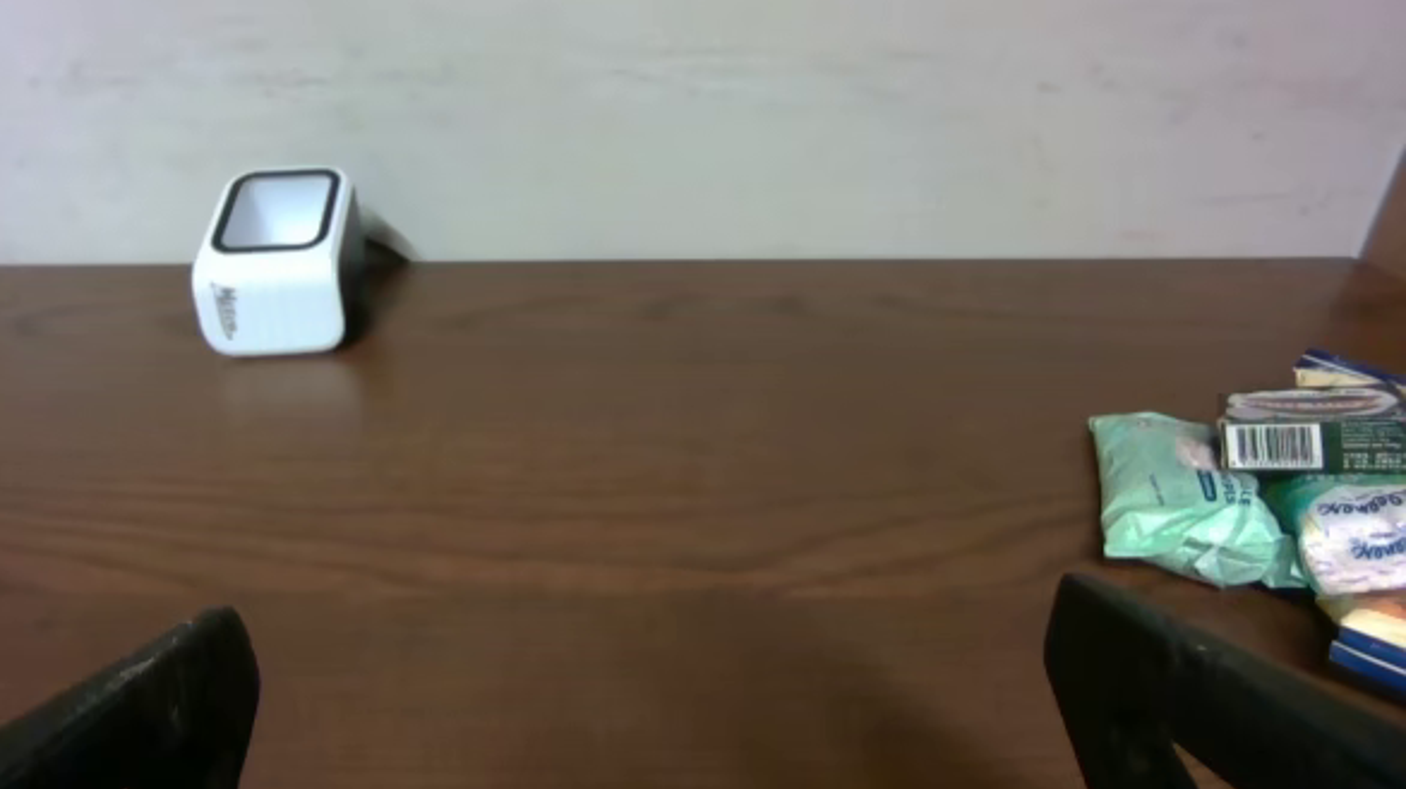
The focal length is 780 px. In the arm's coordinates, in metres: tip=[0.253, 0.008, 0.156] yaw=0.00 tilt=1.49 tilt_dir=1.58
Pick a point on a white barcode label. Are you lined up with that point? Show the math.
White barcode label: at (1265, 447)
Spot straight below the gripper: below the picture
Offset right in the picture ≈ 0.266 m
Offset up in the picture ≈ 0.209 m
Picture right, in the arm's axes = (cos(yaw), sin(yaw)) = (cos(0.00), sin(0.00)) = (1.000, 0.000)
Picture up, in the arm's axes = (-sin(yaw), cos(yaw)) = (0.000, 1.000)
Move = offset right × picture right + offset up × picture up = 0.266 × (1.000, 0.000) + 0.209 × (0.000, 1.000) = (0.266, 0.209) m
Target = tip + move = (0.253, 0.008) + (0.266, 0.209) = (0.519, 0.217) m
Length of the move = √(0.266² + 0.209²) = 0.338 m
Lined up (within 0.02 m)? 0.338 ≥ 0.02, so no
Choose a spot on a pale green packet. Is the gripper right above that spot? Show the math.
Pale green packet: at (1191, 524)
Spot straight below the gripper: below the picture
Offset right in the picture ≈ 0.224 m
Offset up in the picture ≈ 0.182 m
Picture right, in the arm's axes = (cos(yaw), sin(yaw)) = (cos(0.00), sin(0.00)) = (1.000, 0.000)
Picture up, in the arm's axes = (-sin(yaw), cos(yaw)) = (0.000, 1.000)
Move = offset right × picture right + offset up × picture up = 0.224 × (1.000, 0.000) + 0.182 × (0.000, 1.000) = (0.224, 0.182) m
Target = tip + move = (0.253, 0.008) + (0.224, 0.182) = (0.477, 0.190) m
Length of the move = √(0.224² + 0.182²) = 0.289 m
Lined up (within 0.02 m)? 0.289 ≥ 0.02, so no
